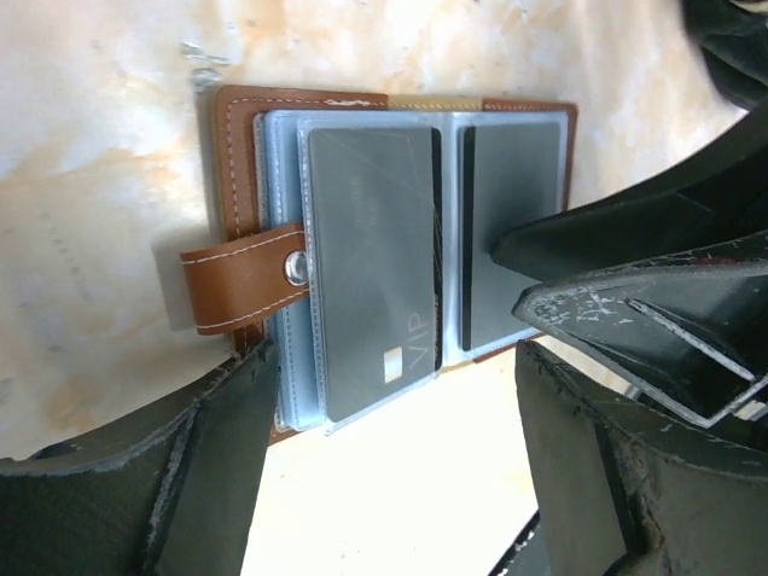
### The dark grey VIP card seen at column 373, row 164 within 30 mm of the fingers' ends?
no

